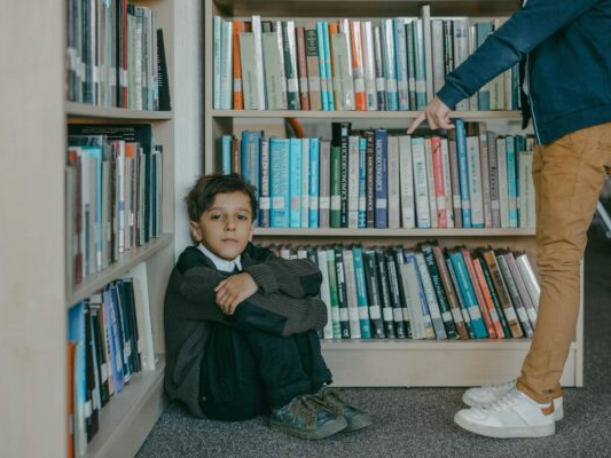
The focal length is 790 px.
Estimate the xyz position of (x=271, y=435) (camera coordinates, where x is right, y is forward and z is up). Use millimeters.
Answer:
(-83, 1895, -499)

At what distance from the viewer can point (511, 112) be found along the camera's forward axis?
2.26 m

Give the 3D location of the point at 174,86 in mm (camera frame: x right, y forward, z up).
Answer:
(-356, 2142, 389)

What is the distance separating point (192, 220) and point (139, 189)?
265mm

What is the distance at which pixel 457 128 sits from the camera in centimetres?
231

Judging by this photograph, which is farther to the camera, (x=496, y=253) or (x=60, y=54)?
(x=496, y=253)

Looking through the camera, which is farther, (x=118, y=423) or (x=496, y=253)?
(x=496, y=253)

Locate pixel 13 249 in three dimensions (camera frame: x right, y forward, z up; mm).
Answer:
(-484, 1303, -33)

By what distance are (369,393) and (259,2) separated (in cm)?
121

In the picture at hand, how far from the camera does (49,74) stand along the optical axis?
1.28 meters

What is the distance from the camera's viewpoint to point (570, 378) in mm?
2312

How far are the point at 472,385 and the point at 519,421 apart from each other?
0.41 meters

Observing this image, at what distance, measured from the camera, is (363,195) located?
7.67 feet

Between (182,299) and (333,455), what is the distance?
575 millimetres

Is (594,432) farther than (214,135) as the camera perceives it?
No

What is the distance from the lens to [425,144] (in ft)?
7.64

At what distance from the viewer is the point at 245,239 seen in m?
2.12

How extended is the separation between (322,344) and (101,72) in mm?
1032

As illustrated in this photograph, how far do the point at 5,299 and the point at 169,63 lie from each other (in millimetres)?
996

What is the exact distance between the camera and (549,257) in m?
1.90

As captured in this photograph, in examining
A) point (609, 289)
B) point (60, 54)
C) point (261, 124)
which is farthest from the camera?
point (261, 124)

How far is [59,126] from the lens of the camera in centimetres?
129

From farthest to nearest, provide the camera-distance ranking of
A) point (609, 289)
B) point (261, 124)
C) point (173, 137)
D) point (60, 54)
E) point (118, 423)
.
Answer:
point (261, 124) → point (609, 289) → point (173, 137) → point (118, 423) → point (60, 54)
